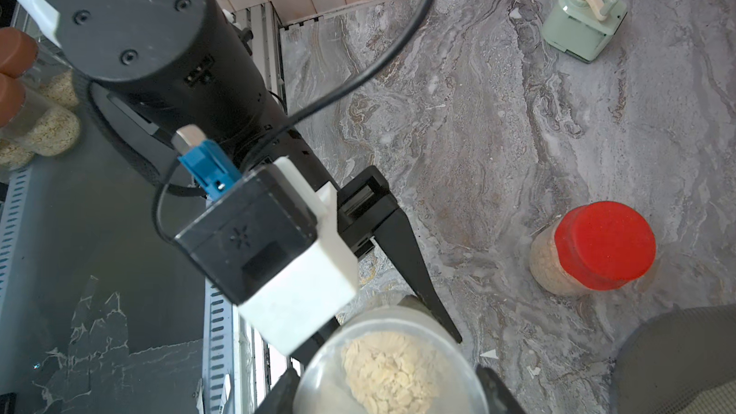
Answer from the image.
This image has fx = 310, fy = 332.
(1) I want to know the distance between the gripper fingertips and the red lid at pixel <604, 238>.
Solution: 0.243 m
